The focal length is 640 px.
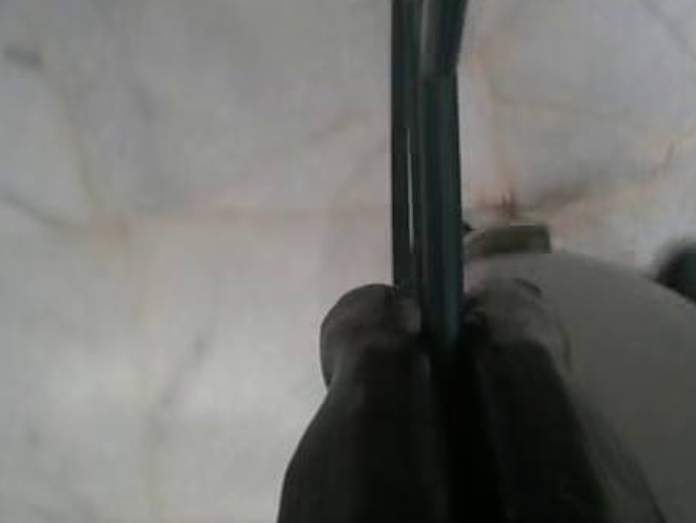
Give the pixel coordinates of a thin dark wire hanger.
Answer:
(426, 93)

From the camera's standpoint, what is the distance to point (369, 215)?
1.987ft

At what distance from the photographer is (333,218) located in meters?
0.609

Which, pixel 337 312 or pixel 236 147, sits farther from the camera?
pixel 236 147

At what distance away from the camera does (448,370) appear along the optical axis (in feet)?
0.253

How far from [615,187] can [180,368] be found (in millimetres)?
459

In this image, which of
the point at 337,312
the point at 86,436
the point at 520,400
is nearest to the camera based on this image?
the point at 520,400

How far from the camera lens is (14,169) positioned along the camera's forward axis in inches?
24.68

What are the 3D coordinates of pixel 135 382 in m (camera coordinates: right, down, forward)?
(-0.211, 0.122, 0.647)

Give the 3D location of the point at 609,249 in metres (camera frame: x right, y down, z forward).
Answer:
(0.251, -0.011, 0.591)

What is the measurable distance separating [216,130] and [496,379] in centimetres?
57.2

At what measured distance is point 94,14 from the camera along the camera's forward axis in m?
0.602

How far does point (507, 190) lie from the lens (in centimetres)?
59.2

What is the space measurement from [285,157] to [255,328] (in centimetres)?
16.9

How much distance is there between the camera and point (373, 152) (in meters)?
0.597

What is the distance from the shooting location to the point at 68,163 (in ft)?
2.044

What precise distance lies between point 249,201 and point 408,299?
1.769ft
